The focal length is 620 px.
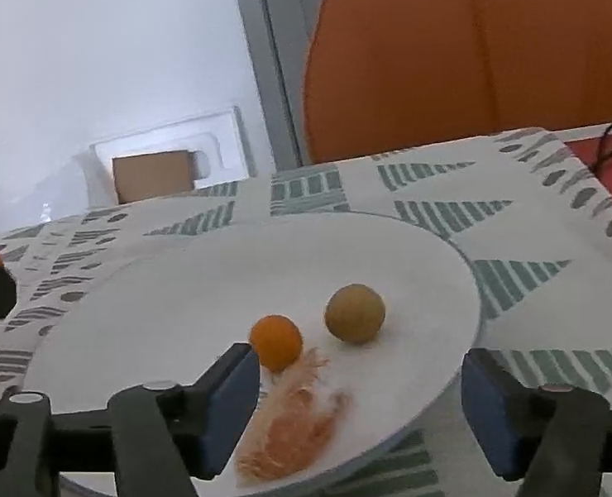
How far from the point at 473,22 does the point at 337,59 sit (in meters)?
0.193

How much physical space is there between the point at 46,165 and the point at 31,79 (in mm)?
274

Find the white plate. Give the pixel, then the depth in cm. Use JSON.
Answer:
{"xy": [423, 269], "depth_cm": 28.4}

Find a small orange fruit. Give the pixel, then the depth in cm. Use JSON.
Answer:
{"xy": [275, 341], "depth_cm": 26.6}

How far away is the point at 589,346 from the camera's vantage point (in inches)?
9.70

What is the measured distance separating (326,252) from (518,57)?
0.536 meters

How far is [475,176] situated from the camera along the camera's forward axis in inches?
17.24

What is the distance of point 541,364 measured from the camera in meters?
0.248

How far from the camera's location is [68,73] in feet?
5.545

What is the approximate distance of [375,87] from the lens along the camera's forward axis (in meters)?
0.708

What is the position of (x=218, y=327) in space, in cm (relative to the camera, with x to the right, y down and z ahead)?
(-4.6, 4.1, 32.2)

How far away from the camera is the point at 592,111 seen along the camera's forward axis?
0.701 m

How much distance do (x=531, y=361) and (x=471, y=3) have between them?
0.615m

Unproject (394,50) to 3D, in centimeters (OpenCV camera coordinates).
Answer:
(10.5, -23.9, 71.7)

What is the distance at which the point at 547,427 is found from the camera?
8.6 centimetres

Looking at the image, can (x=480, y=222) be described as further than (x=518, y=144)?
No

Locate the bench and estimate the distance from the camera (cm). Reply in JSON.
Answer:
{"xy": [513, 327], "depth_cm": 27.6}

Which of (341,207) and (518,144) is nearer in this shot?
(341,207)

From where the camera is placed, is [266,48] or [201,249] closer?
[201,249]

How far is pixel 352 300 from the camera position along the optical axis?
0.905 ft
